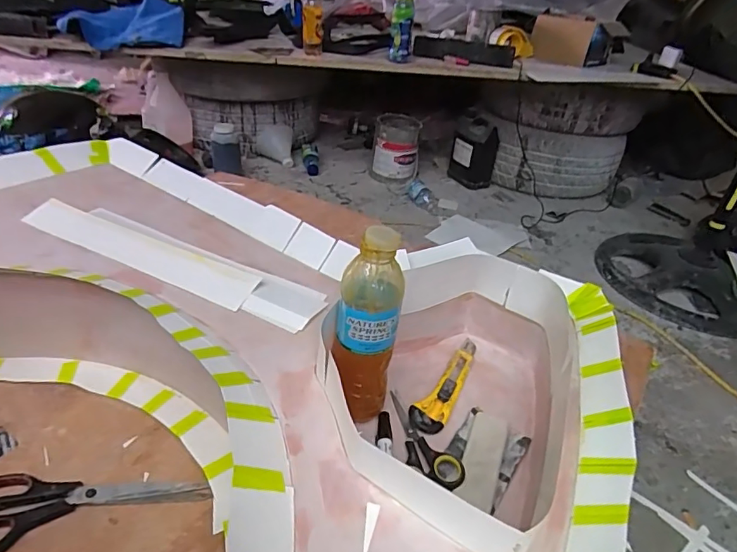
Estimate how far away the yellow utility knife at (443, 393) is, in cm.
59.0
